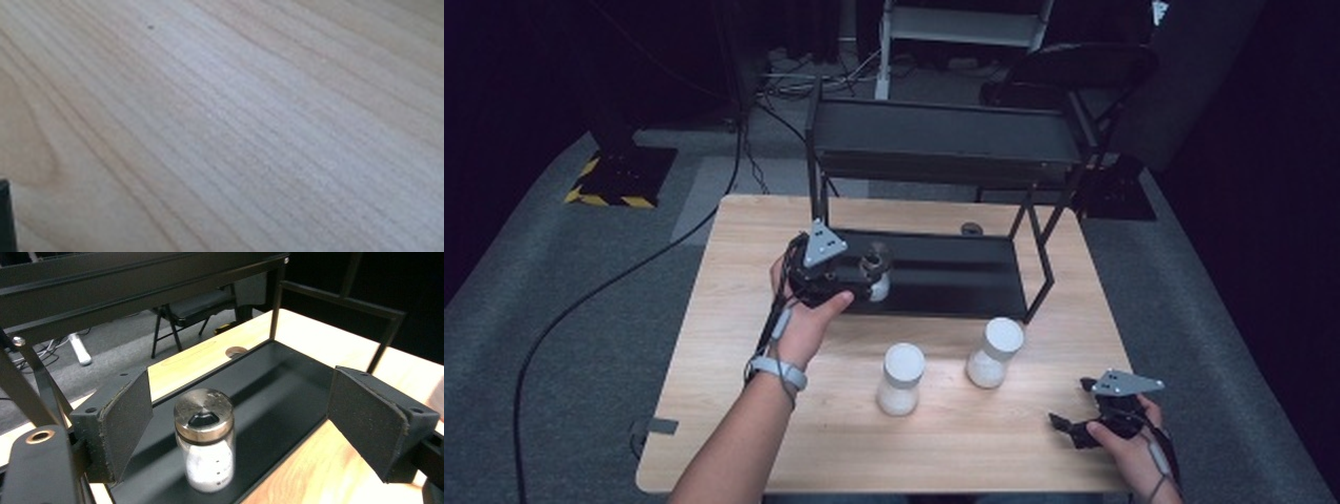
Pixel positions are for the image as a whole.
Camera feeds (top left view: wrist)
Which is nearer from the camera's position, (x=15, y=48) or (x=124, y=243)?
(x=124, y=243)

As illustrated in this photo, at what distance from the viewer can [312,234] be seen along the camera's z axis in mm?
98

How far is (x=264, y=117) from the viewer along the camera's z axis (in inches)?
4.37

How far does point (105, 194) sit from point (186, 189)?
16mm

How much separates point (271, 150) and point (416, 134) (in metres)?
0.031

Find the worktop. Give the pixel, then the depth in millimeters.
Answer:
(279, 115), 111 millimeters

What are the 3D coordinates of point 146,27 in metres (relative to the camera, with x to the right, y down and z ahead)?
(-0.018, -0.023, 0.124)

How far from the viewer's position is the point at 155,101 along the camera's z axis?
113 millimetres

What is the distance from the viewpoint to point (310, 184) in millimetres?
103

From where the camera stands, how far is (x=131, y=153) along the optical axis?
107 mm

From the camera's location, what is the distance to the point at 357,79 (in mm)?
116

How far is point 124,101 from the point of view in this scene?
0.372 ft

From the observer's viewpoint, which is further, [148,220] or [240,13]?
[240,13]

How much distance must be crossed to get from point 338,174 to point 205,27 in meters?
0.047

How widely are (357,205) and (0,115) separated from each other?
0.077 meters

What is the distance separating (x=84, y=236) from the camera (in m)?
0.098

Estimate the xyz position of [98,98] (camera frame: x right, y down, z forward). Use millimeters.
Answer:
(-27, -6, 114)

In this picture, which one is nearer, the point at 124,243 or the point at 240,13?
the point at 124,243
